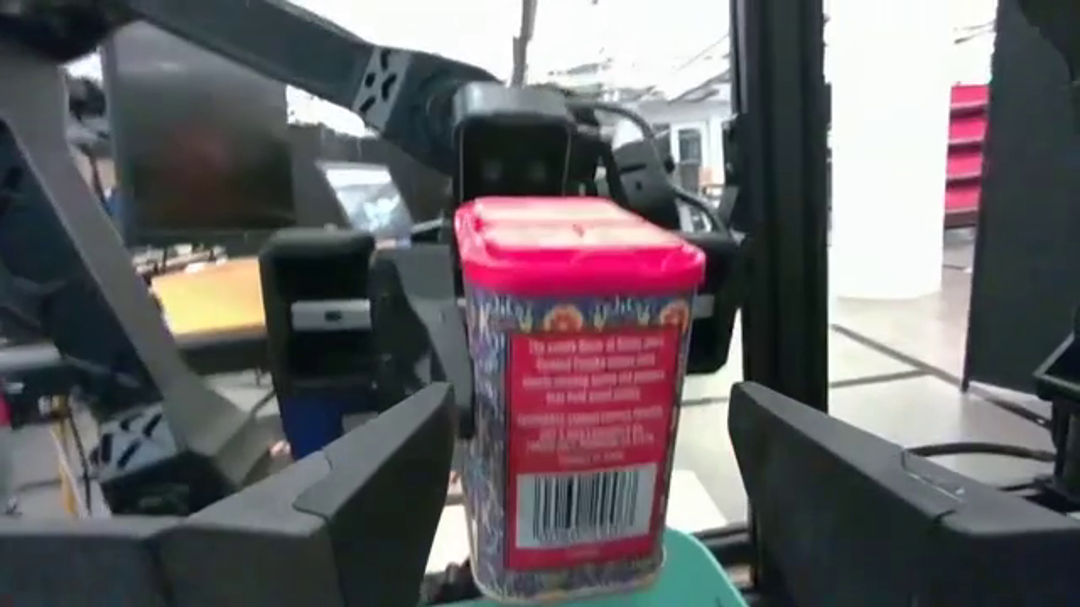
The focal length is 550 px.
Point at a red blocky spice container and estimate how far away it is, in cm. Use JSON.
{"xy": [583, 279], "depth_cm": 10.2}
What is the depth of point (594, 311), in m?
0.104
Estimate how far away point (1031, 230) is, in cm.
202.5
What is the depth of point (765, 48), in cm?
25.7
